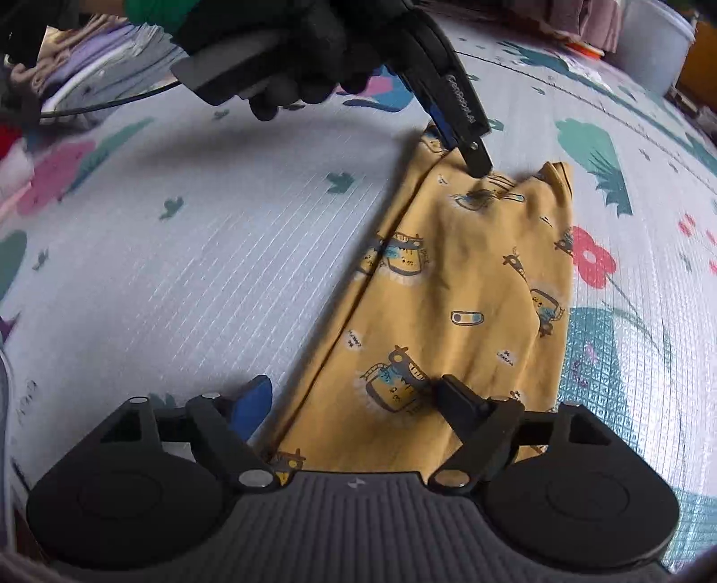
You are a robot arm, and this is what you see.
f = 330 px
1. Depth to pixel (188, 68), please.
13.9 cm.
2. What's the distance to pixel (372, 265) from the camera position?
18.9 cm.
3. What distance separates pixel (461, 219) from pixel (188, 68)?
19.3 cm.
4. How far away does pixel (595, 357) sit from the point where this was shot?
16.4 cm.
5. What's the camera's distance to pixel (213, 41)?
13.0 cm.
